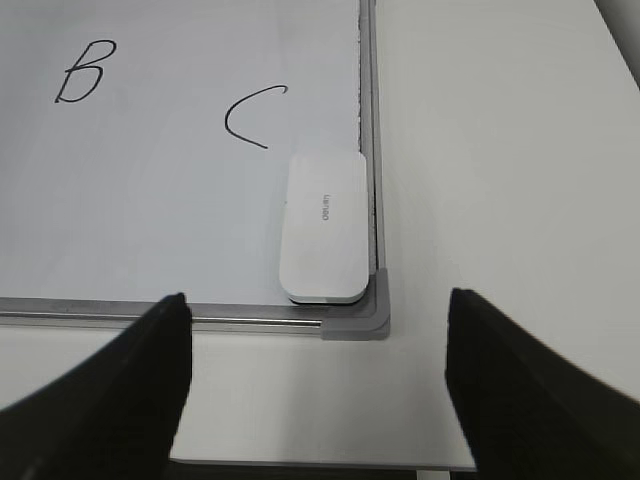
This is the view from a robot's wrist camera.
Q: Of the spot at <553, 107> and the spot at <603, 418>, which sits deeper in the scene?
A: spot at <553, 107>
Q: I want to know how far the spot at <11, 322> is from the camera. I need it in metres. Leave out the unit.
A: 0.348
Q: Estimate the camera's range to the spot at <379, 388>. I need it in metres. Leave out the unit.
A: 0.314
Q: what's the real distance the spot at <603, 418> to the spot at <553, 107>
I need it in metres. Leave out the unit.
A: 0.439
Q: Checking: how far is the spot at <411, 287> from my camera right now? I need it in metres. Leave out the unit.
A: 0.353
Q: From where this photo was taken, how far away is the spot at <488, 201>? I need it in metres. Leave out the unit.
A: 0.393
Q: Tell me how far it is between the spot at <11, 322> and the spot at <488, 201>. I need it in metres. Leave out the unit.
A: 0.364
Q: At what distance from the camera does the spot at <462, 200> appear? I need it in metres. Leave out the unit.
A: 0.395
